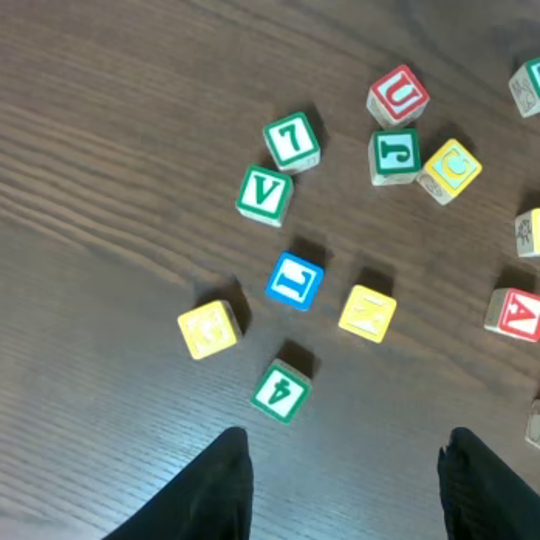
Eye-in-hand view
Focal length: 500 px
To be in line with the red-faced cube located at column 398, row 95, the fingertips should slide 38 millimetres to the right.
In the left-right direction, the yellow cube located at column 367, row 314 is displaced from the claw by 17 millimetres to the right.
The gripper's remaining advance to be level with the red-faced cube located at column 398, row 95 is 287 millimetres.
Measured in the wrist cam image, the red-faced cube located at column 398, row 95's vertical distance from the end effector's aim line is 34 millimetres up.
Counting only the direction the gripper points, the yellow cube located at column 367, row 314 is ahead of the jaw tips by 214 millimetres.
